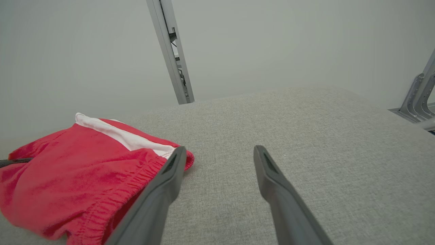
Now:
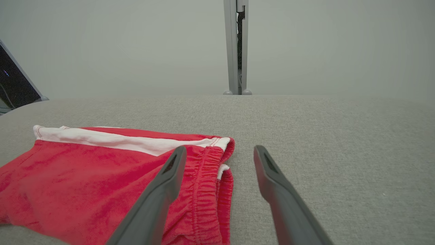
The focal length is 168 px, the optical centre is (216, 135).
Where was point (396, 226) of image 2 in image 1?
[293, 177]
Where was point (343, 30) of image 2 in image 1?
[262, 39]
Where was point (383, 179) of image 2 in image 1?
[286, 144]
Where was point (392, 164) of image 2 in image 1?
[294, 132]
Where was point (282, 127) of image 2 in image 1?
[209, 122]
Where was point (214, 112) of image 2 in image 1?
[150, 121]
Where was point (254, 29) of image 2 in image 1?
[188, 47]
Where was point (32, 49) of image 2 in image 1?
out of view
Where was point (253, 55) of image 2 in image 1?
[193, 70]
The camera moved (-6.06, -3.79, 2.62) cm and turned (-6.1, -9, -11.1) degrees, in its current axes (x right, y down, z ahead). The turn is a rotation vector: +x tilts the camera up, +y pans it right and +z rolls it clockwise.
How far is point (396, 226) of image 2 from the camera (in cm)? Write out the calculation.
Match in image 1: (293, 177)
Lens distortion: too large to triangulate
Depth ≈ 13.8 cm
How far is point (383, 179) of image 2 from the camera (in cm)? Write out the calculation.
Match in image 1: (286, 144)
Lens distortion: too large to triangulate
Depth ≈ 17.3 cm
